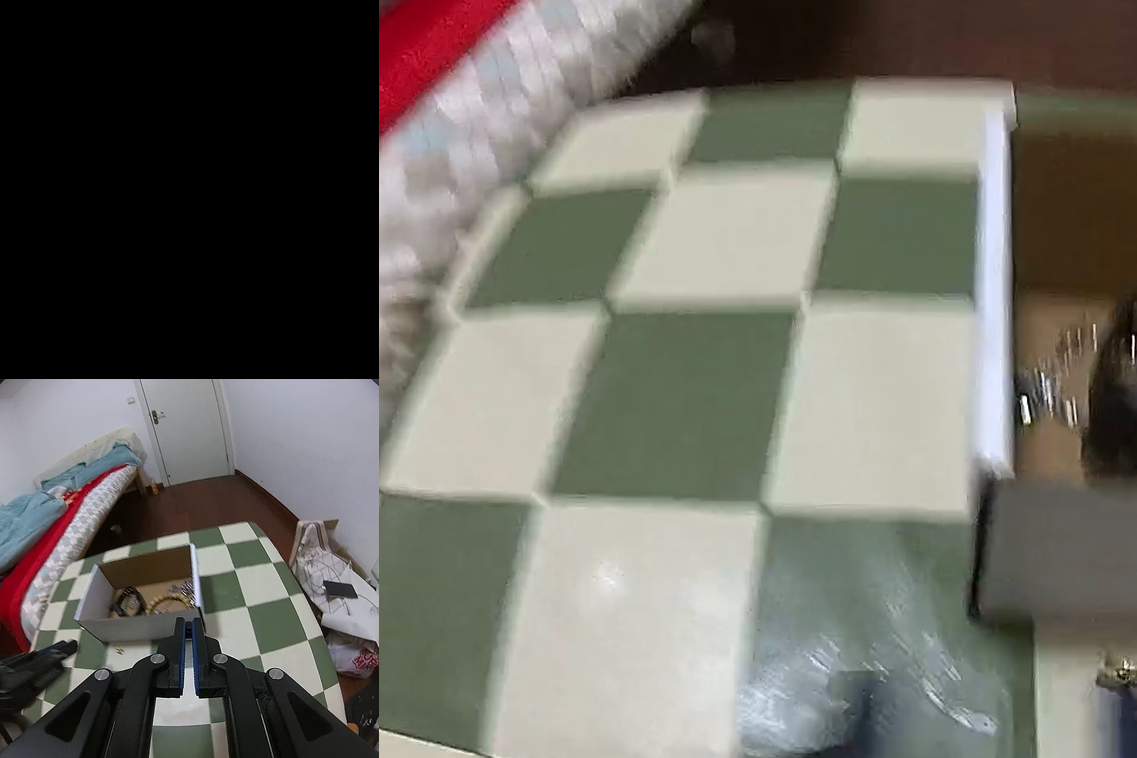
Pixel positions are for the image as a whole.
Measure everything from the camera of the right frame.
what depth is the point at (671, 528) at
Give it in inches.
8.3 in

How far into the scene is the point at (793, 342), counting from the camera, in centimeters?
24.7 cm

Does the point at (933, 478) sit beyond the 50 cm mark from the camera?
no

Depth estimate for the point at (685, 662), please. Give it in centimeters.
18.5 cm

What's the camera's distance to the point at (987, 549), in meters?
0.142 m

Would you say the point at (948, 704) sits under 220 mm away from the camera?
yes

